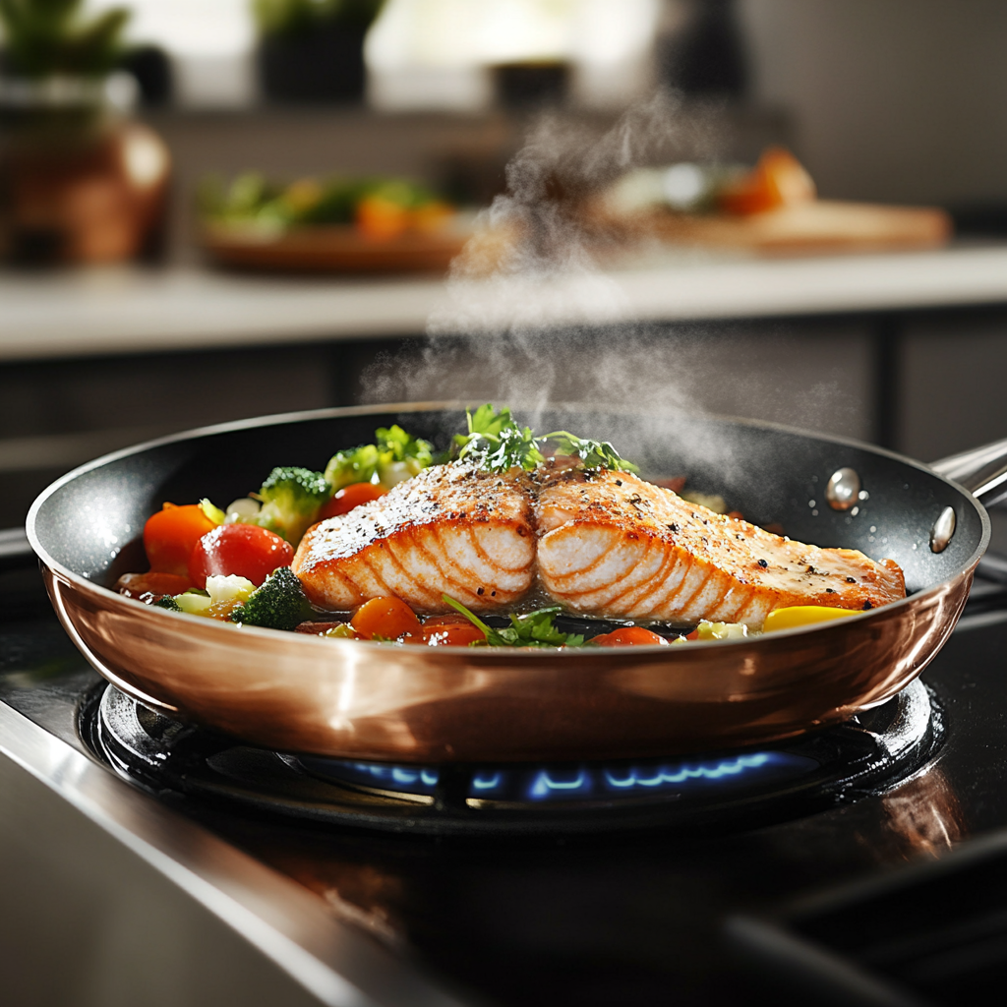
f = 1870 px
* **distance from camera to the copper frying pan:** 438 millimetres
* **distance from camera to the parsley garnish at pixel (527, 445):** 606 millimetres
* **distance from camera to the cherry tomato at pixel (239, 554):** 588 millimetres
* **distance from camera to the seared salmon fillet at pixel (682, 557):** 570 millimetres
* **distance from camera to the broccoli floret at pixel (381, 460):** 646 millimetres
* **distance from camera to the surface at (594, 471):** 609 millimetres
